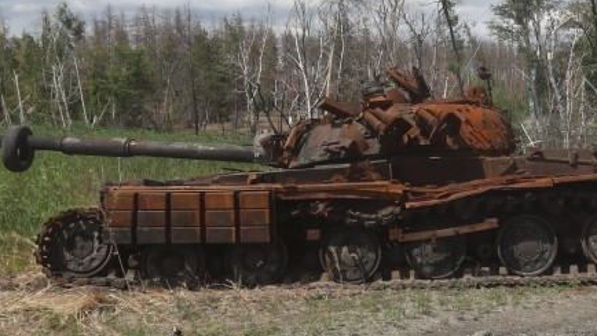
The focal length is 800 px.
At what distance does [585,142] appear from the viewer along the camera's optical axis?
2253 cm

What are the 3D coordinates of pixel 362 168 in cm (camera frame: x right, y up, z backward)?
(73, 0, -903)

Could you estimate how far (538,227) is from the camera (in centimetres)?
873

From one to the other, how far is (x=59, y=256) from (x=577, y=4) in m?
22.3

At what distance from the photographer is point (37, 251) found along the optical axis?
9234 millimetres

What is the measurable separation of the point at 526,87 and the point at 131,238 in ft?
90.4

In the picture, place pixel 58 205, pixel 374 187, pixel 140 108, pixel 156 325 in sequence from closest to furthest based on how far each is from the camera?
pixel 156 325
pixel 374 187
pixel 58 205
pixel 140 108

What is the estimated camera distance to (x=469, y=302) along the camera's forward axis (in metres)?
7.94

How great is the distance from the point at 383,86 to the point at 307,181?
5.96 ft

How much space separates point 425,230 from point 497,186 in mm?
919

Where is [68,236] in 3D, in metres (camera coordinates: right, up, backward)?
(-2.70, -0.79, -9.48)

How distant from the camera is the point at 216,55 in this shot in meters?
54.1

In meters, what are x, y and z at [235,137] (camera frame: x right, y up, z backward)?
(-3.20, 1.61, -40.98)

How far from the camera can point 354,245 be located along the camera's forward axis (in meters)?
9.00

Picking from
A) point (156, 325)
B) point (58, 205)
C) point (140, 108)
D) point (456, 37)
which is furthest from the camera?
point (140, 108)

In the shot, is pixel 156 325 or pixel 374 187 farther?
pixel 374 187

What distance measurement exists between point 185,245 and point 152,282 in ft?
1.86

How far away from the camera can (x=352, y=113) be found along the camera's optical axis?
9771 mm

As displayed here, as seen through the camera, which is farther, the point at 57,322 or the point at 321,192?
the point at 321,192

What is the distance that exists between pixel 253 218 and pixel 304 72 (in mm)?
17107

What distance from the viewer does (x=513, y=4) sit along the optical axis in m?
26.2

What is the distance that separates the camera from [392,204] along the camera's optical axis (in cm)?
875
